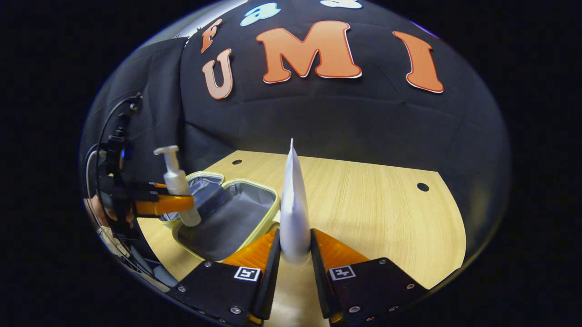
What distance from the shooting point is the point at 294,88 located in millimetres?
447

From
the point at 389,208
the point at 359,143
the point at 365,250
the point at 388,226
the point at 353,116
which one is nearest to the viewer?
the point at 365,250

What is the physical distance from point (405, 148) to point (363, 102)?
0.824 ft

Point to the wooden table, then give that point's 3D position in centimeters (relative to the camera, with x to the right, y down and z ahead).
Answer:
(373, 209), at (22.0, 13.0, 34.6)

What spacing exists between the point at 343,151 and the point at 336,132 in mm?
94

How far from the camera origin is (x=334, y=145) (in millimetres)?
552

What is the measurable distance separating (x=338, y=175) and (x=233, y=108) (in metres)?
0.579

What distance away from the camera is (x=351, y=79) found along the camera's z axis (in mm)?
349

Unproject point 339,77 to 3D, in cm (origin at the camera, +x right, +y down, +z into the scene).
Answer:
(14.4, -32.1, 36.1)

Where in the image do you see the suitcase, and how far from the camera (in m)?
[268,191], 0.390 m

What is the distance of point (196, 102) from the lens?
0.659 metres

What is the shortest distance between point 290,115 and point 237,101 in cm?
26.9

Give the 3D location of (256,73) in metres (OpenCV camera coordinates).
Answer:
(-0.144, -0.420, 0.449)

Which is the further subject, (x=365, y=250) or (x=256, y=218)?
(x=256, y=218)

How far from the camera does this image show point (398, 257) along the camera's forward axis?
0.645 ft

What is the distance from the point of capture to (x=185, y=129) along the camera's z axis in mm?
784

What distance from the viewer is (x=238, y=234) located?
0.309 meters

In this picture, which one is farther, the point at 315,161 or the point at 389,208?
the point at 315,161

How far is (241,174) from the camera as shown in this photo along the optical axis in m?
0.593

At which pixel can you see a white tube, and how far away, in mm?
(293, 205), 103 mm
